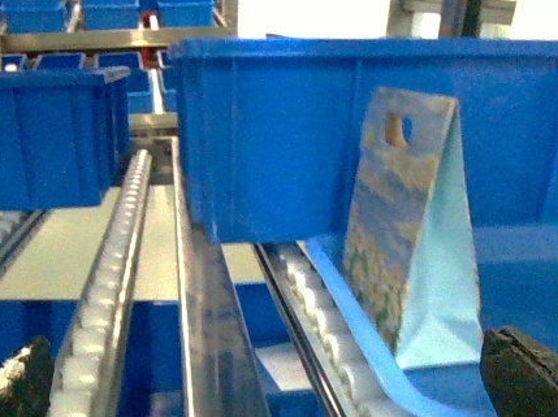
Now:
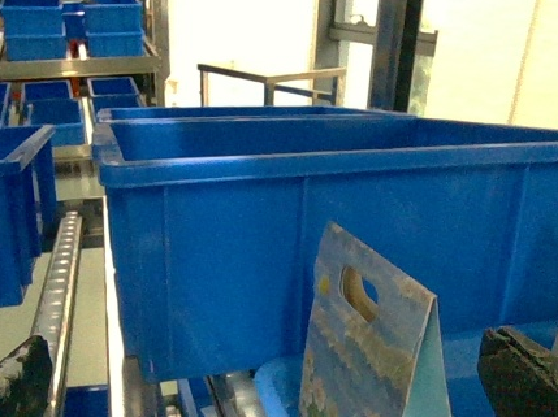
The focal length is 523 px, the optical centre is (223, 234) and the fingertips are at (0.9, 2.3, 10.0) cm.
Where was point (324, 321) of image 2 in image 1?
[367, 171]
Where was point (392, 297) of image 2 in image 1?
[423, 118]
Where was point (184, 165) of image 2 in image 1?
[252, 42]
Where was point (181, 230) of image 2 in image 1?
[246, 102]
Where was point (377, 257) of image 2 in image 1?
[414, 94]
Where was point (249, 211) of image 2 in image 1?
[307, 89]
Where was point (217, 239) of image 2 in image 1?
[277, 113]
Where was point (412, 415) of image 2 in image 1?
[434, 207]
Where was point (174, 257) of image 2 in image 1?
[240, 129]
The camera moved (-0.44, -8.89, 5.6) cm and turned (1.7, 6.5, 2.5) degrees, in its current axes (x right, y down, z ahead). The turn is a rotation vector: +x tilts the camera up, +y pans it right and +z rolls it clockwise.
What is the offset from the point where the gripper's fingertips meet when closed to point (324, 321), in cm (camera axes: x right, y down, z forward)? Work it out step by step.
In image 1: (367, 171)
Lens distortion: small
Without the rotation = (367, 171) rotated by (-1.7, -6.5, -2.5) degrees = (302, 183)
Parallax in y = 183 - 321 = -138 px
Pixels from centre = 183 - 234 = -51 px
Depth = (focal length × move down - pixels from centre × move ahead) / parallax = (523 × (-8.89) - (-51) × 5.6) / (-138) = (-4649.47 - (-285.6)) / (-138) = -4363.87 / (-138) = 31.6 cm
Right of the camera = (x - centre x) × depth / focal length = (324 - 223) × 31.6 / 523 = 6.1 cm
Down from the camera = (y - centre y) × depth / focal length = (321 - 234) × 31.6 / 523 = 5.3 cm
Offset = (right, down, depth) - fingertips = (6.1, 5.3, 31.6) - (0.9, 2.3, 10.0) = (5.2, 3.0, 21.6) cm
Between the fingers? no
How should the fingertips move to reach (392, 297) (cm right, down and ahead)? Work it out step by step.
In image 1: (423, 118)
Lens distortion: small
Without the rotation = (423, 118) rotated by (-1.7, -6.5, -2.5) degrees = (352, 131)
Parallax in y = 131 - 297 = -166 px
Pixels from centre = 131 - 234 = -103 px
Depth = (focal length × move down - pixels from centre × move ahead) / parallax = (523 × (-8.89) - (-103) × 5.6) / (-166) = (-4649.47 - (-576.8)) / (-166) = -4072.67 / (-166) = 24.5 cm
Right of the camera = (x - centre x) × depth / focal length = (392 - 223) × 24.5 / 523 = 7.9 cm
Down from the camera = (y - centre y) × depth / focal length = (297 - 234) × 24.5 / 523 = 3.0 cm
Offset = (right, down, depth) - fingertips = (7.9, 3.0, 24.5) - (0.9, 2.3, 10.0) = (7.0, 0.7, 14.5) cm
Between the fingers? no
